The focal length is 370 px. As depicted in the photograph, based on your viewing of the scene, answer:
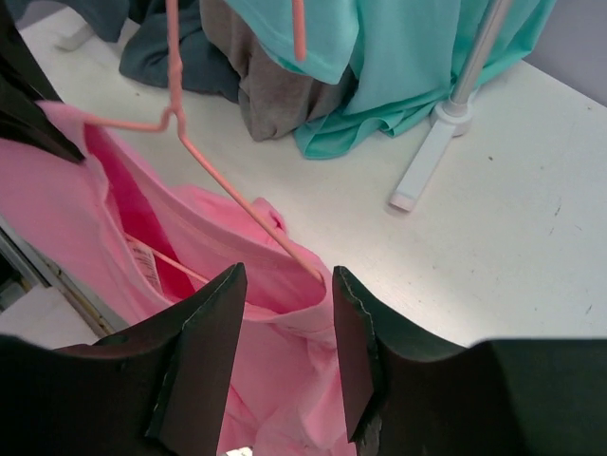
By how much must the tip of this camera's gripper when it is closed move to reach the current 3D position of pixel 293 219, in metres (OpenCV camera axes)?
(-0.007, -0.034, 0.329)

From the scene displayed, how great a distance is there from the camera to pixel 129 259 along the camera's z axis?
0.252 m

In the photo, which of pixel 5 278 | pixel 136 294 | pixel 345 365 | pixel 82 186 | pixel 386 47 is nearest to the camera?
pixel 345 365

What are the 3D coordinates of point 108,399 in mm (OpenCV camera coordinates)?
(-27, 23, 51)

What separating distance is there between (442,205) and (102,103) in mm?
513

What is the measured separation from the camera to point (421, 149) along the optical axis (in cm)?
50.8

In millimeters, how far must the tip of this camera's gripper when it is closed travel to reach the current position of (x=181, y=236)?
133

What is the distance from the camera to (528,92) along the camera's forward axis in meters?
0.584

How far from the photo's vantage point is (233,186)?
0.496 metres

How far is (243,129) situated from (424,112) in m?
0.262

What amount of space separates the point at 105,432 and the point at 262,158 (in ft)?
1.589

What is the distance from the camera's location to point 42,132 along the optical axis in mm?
211

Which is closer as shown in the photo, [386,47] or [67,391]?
[67,391]

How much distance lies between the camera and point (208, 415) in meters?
0.094

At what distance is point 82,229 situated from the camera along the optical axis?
0.270m

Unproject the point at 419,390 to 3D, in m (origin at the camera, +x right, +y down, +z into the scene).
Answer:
(0.016, 0.021, 0.049)

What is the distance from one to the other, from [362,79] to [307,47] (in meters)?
0.103

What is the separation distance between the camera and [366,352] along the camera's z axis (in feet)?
0.245

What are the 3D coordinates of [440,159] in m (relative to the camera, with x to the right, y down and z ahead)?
(0.194, -0.105, 0.525)

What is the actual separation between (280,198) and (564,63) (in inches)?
19.99

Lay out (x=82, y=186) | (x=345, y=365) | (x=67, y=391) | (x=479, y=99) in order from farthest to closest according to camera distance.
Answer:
(x=479, y=99) → (x=82, y=186) → (x=345, y=365) → (x=67, y=391)

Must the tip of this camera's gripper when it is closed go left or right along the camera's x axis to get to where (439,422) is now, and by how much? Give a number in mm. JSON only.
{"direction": "right", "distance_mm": 23}

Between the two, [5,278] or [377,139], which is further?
[377,139]

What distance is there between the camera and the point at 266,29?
31.0 centimetres

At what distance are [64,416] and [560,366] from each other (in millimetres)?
52

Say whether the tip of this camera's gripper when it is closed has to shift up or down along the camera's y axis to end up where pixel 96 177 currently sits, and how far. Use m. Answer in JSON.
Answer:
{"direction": "up", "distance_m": 0.053}

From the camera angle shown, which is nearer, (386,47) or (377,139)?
(386,47)
